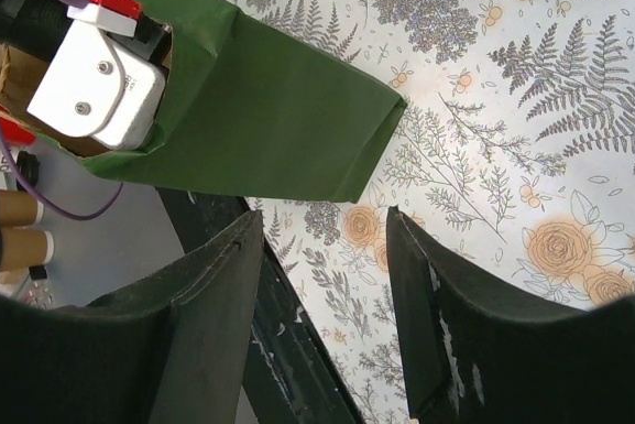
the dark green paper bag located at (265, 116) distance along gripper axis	4.6 inches.
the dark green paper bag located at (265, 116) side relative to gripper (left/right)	Left.
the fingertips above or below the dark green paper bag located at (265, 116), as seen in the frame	Below.
